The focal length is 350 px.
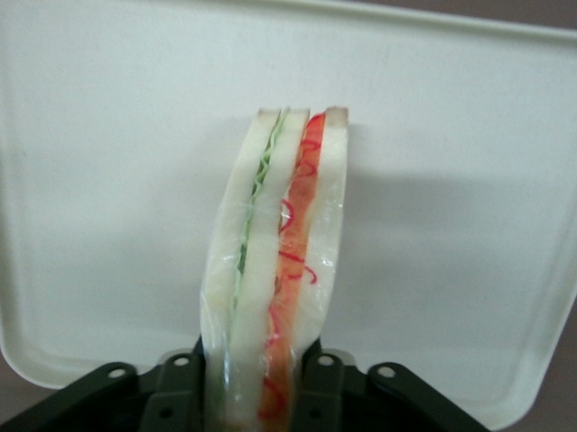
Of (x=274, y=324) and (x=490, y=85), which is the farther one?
(x=490, y=85)

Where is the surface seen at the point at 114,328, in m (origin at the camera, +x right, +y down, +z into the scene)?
(-0.127, 0.077, 0.249)

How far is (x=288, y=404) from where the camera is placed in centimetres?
11.6

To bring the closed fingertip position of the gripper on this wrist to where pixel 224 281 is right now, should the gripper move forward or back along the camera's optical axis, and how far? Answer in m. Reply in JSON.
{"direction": "back", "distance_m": 0.037}

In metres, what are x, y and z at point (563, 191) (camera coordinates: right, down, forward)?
(0.169, -0.018, 0.216)

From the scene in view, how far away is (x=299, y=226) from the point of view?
0.134 m

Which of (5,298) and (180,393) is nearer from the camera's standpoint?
(180,393)

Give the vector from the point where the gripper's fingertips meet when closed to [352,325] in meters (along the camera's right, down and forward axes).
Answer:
(0.055, 0.022, 0.083)

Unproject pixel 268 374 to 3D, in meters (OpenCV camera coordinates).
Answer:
(-0.008, 0.052, 0.117)

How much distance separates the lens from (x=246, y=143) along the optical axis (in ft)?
0.507

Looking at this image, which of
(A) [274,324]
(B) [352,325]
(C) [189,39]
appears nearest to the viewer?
(A) [274,324]

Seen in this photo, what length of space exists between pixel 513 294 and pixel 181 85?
0.254m

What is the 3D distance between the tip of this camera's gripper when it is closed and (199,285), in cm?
9.1

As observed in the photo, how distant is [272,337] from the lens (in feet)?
0.393

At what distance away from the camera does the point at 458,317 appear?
0.798 feet

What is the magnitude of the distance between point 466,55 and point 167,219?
203mm

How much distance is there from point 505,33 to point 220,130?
168 mm

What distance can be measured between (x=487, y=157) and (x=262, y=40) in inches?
5.88

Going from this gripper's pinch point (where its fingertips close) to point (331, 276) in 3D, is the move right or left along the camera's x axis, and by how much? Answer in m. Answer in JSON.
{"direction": "right", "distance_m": 0.027}

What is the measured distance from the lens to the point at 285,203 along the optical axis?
0.451 ft

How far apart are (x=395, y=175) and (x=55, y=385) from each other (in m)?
0.287

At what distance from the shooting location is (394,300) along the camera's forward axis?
0.788 ft

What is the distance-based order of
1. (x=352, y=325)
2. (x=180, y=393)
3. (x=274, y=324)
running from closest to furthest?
(x=180, y=393) < (x=274, y=324) < (x=352, y=325)

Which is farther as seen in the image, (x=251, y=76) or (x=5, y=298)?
(x=5, y=298)

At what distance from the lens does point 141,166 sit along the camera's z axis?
21.6 cm

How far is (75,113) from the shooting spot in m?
0.207

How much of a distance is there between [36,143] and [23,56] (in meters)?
0.049
